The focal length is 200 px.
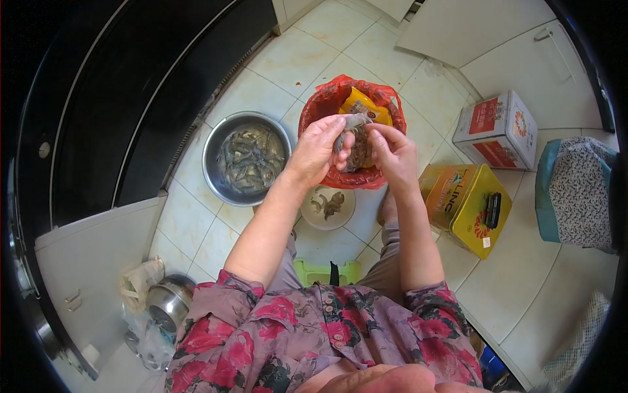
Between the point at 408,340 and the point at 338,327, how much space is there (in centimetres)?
10.4

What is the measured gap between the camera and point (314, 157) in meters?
0.270

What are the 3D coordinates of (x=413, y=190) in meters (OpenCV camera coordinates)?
(0.150, -0.021, 0.287)

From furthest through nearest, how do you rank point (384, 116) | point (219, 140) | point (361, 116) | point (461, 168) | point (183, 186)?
point (183, 186), point (219, 140), point (461, 168), point (384, 116), point (361, 116)

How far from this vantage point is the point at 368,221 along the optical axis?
0.814 metres

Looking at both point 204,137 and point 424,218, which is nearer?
point 424,218

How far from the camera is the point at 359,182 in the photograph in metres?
0.484

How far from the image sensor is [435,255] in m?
0.305

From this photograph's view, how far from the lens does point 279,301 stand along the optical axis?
0.947 ft

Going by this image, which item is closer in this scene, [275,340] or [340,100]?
[275,340]

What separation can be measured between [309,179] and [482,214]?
21.44 inches

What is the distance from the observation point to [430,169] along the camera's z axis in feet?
2.406

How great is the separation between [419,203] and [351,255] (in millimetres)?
584

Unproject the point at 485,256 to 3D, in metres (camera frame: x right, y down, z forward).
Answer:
(0.565, 0.175, 0.484)

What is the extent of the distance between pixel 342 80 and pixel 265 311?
0.530 metres

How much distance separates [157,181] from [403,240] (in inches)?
36.20

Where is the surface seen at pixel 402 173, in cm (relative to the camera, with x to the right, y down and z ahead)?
(12.8, -4.6, 28.1)

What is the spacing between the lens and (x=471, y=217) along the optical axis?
0.457 metres

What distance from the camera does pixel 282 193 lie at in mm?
286

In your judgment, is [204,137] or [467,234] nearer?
[467,234]

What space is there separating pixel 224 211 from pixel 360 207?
57.7 cm

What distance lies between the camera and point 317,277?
74.6cm

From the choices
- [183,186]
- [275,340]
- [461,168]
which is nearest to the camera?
[275,340]
